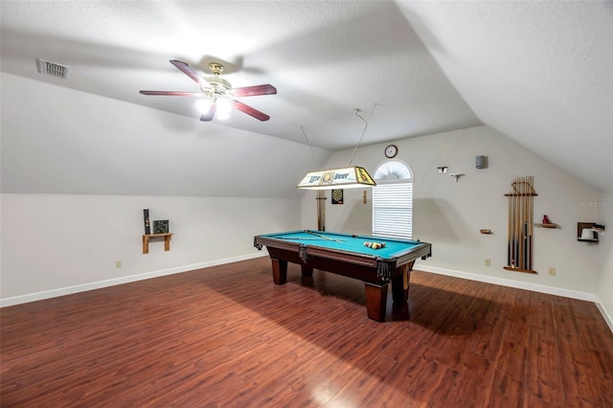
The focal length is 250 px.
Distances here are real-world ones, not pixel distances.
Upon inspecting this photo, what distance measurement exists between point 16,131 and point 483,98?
5440 mm

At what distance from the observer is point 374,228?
5.93 meters

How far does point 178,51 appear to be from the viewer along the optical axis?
2.27 meters

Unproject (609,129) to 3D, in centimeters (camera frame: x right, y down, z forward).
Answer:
(186, -46, 155)

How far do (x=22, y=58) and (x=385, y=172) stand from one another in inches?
223

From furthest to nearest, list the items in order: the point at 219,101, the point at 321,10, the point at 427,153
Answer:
the point at 427,153 → the point at 219,101 → the point at 321,10

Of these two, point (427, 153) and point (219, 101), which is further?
point (427, 153)

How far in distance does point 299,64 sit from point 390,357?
2927mm

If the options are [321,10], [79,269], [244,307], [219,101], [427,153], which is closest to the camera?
[321,10]

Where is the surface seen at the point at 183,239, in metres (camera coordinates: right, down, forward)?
(-2.60, 0.76, 5.34)

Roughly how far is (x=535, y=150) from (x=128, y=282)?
22.7 feet

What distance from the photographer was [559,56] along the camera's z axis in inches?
46.1

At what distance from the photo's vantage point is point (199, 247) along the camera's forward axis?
5598 millimetres

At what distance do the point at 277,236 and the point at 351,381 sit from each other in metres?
3.02

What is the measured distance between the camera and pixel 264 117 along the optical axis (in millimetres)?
2895

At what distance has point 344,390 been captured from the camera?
1944 mm

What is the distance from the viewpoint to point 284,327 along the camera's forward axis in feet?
9.58

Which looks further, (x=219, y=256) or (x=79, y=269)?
(x=219, y=256)

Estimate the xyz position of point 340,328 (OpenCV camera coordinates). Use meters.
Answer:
(0.39, 1.42, 2.89)

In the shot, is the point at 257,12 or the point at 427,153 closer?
the point at 257,12

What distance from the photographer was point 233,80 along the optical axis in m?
2.87

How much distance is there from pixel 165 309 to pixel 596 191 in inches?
248

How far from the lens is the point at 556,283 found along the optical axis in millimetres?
3908
